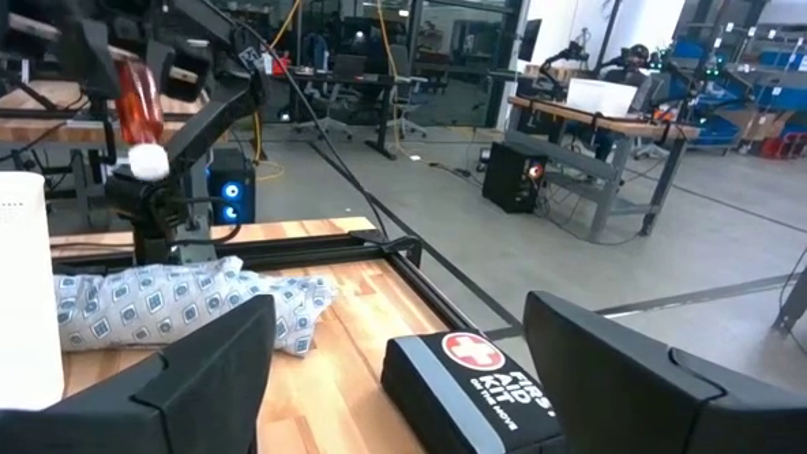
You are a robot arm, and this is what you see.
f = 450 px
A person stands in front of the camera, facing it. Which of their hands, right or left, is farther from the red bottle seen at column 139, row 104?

left

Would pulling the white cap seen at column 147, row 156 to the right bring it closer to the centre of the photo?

yes

